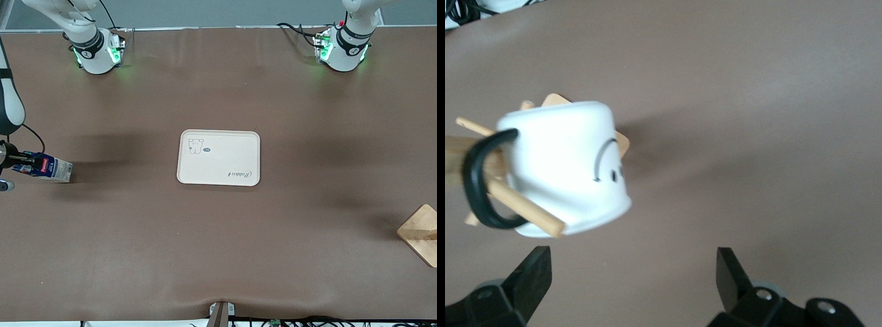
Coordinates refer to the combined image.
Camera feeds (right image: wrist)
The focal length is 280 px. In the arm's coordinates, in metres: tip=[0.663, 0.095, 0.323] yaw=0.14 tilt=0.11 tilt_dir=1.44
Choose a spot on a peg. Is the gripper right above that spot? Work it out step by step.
Peg: pixel (526, 209)
Going straight down, the gripper lands at: (641, 195)
Gap right in the picture ≈ -0.061 m
Gap up in the picture ≈ 0.032 m (as if seen from straight overhead; perspective puts the point's pixel below the landing spot)
Picture right, in the arm's axes = (cos(yaw), sin(yaw)) = (cos(0.14), sin(0.14)) = (0.990, 0.140)
Picture up, in the arm's axes = (-sin(yaw), cos(yaw)) = (-0.140, 0.990)
Move = gap right × picture right + gap up × picture up = -0.061 × (0.990, 0.140) + 0.032 × (-0.140, 0.990) = (-0.065, 0.023) m
Target = tip + move = (0.663, 0.095) + (-0.065, 0.023) = (0.598, 0.118) m
Distance to move = √((-0.065)² + 0.023²) = 0.069 m
Lined up (within 0.02 m)? 0.069 ≥ 0.02, so no
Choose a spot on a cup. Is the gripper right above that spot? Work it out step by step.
Cup: pixel (565, 167)
Going straight down, the gripper lands at: (641, 195)
Gap right in the picture ≈ -0.049 m
Gap up in the picture ≈ 0.055 m
Picture right, in the arm's axes = (cos(yaw), sin(yaw)) = (cos(0.14), sin(0.14)) = (0.990, 0.140)
Picture up, in the arm's axes = (-sin(yaw), cos(yaw)) = (-0.140, 0.990)
Move = gap right × picture right + gap up × picture up = -0.049 × (0.990, 0.140) + 0.055 × (-0.140, 0.990) = (-0.056, 0.048) m
Target = tip + move = (0.663, 0.095) + (-0.056, 0.048) = (0.607, 0.143) m
Distance to move = √((-0.056)² + 0.048²) = 0.074 m
Lined up (within 0.02 m)? 0.074 ≥ 0.02, so no
